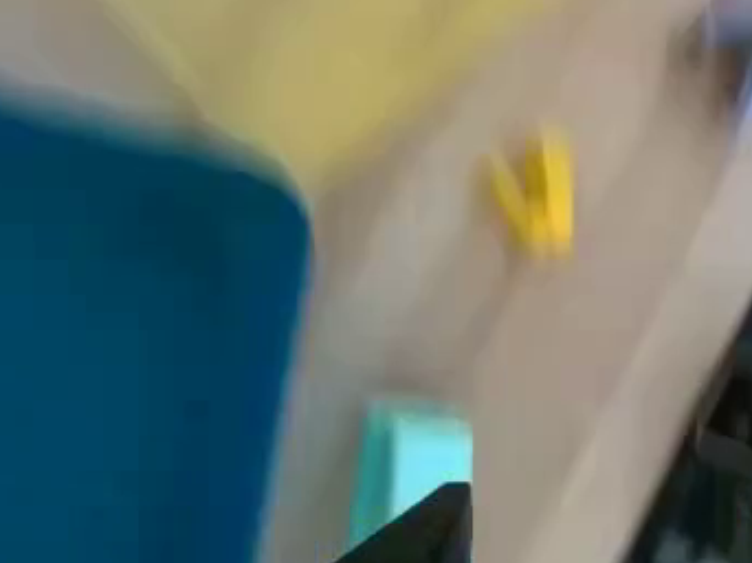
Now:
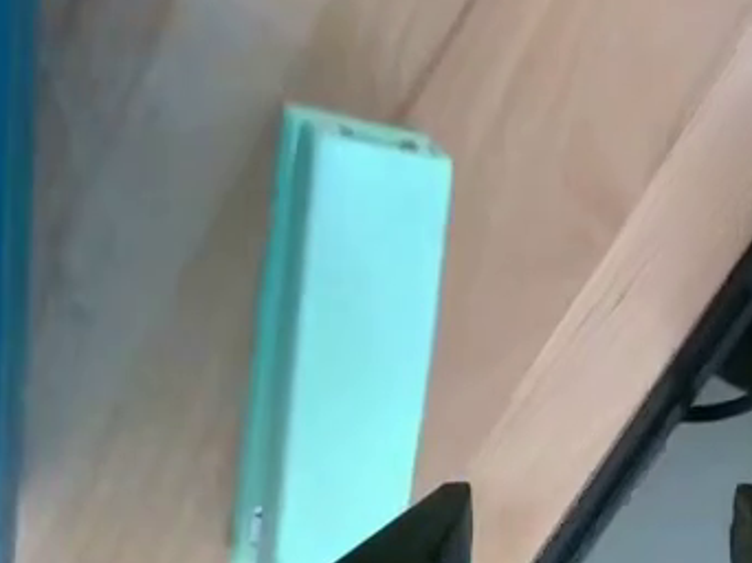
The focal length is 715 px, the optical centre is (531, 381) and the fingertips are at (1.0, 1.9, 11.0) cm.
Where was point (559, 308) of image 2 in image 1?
[551, 504]
